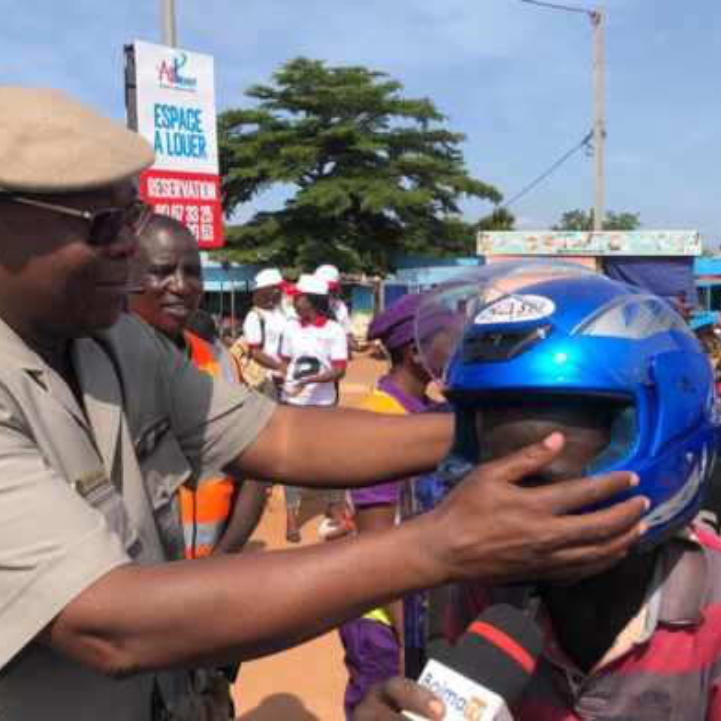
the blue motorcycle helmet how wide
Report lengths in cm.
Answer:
Something like 27.2 centimetres.
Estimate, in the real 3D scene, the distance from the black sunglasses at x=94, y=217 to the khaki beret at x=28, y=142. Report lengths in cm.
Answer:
Around 10.9 centimetres, point to point.
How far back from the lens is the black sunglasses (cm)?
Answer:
It's roughly 116.0 centimetres from the lens.
